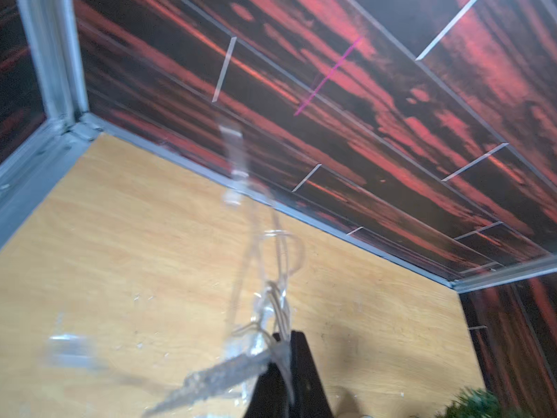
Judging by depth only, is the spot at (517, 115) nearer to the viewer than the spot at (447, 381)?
Yes.
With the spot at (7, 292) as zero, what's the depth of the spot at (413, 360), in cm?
26.9 centimeters.
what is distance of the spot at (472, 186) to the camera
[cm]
46.2 centimeters.
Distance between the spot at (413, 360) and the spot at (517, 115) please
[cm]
53.5 centimeters.
